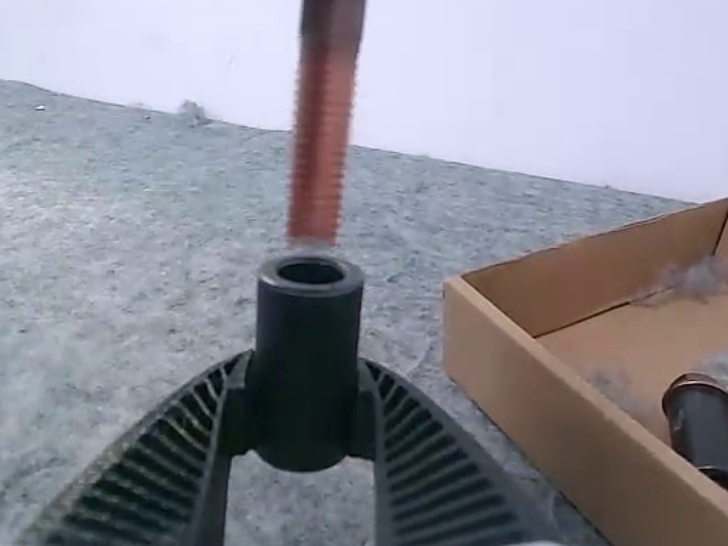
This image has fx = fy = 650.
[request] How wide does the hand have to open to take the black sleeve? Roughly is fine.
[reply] around 21 millimetres
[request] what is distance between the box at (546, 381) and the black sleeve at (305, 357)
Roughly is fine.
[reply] around 108 millimetres
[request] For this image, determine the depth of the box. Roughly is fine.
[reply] around 194 millimetres
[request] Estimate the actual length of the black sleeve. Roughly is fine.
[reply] around 41 millimetres
